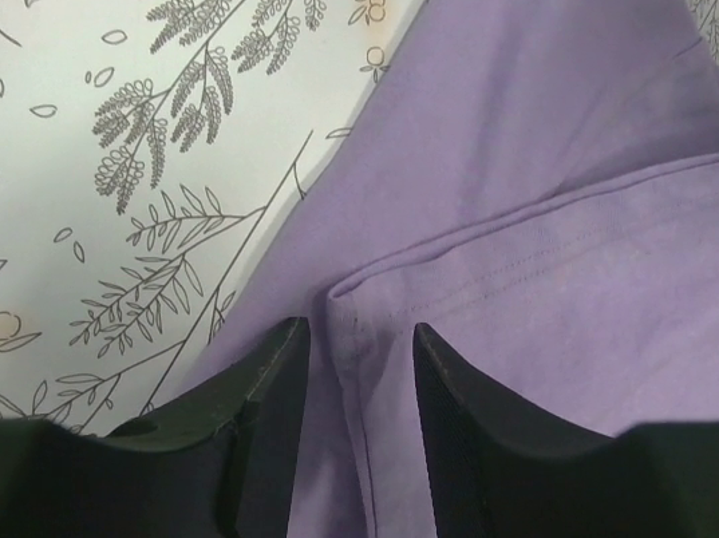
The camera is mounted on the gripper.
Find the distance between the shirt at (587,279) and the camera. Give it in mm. 186
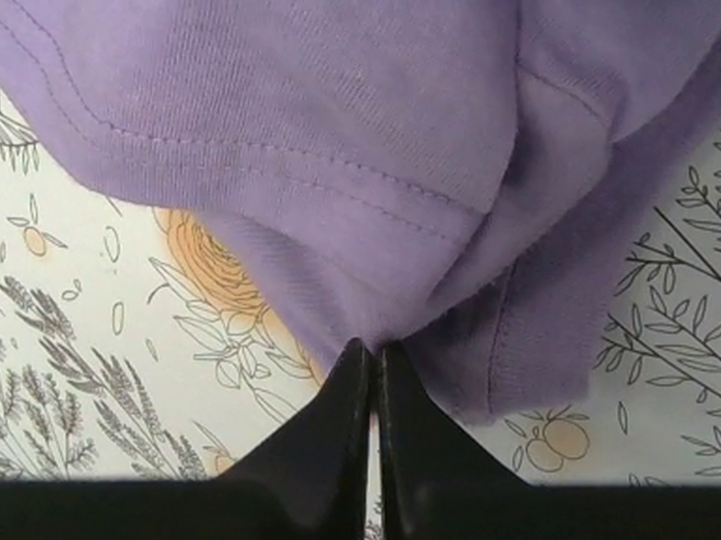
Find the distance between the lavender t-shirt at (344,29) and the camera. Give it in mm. 99
